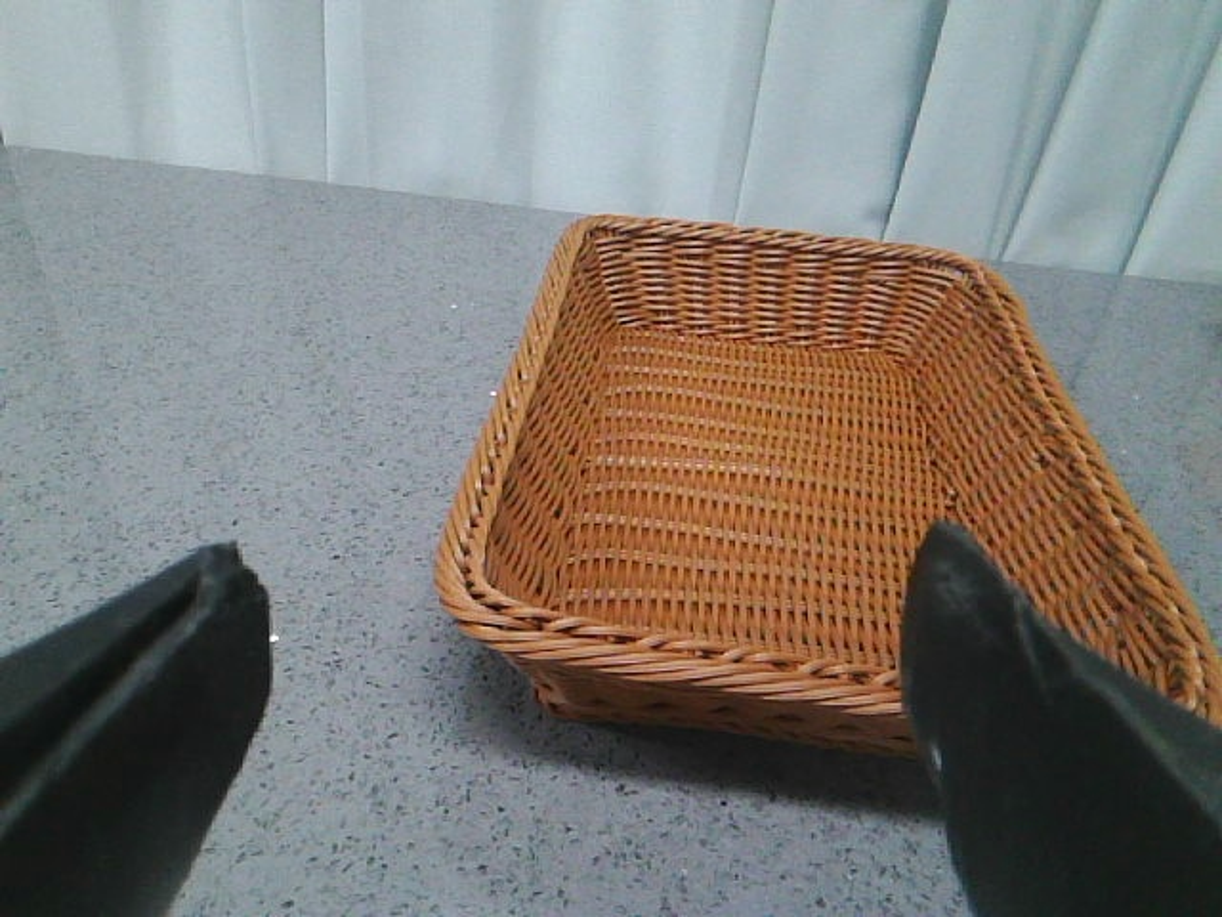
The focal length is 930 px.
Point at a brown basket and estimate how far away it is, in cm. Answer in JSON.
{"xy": [736, 425], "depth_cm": 47.0}
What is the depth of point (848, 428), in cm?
47.7
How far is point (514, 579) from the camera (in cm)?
32.9
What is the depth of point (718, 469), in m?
0.44
